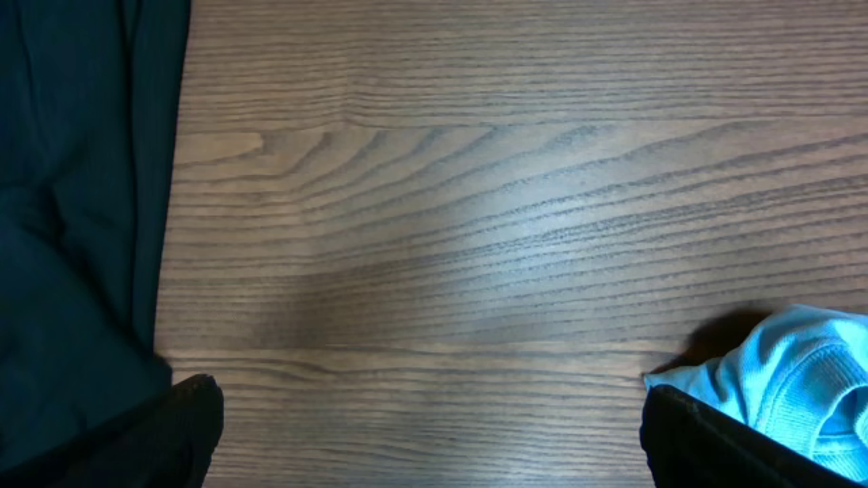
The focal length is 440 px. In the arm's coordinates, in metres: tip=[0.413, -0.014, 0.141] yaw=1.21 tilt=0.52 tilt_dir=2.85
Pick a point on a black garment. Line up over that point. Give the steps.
Black garment: pixel (91, 52)
Going straight down, the gripper lands at: (443, 323)
Error right in the picture ≈ -0.196 m
Error up in the picture ≈ 0.147 m
Picture right, in the arm's axes = (cos(yaw), sin(yaw)) = (cos(1.21), sin(1.21)) = (0.353, 0.936)
Picture up, in the arm's axes = (-sin(yaw), cos(yaw)) = (-0.936, 0.353)
Move = error right × picture right + error up × picture up = -0.196 × (0.353, 0.936) + 0.147 × (-0.936, 0.353) = (-0.207, -0.132) m
New position = tip + move = (0.413, -0.014) + (-0.207, -0.132) = (0.206, -0.146) m
Distance to move = √((-0.207)² + (-0.132)²) = 0.246 m
Lined up before the move (within 0.02 m)? 0.246 ≥ 0.02, so no
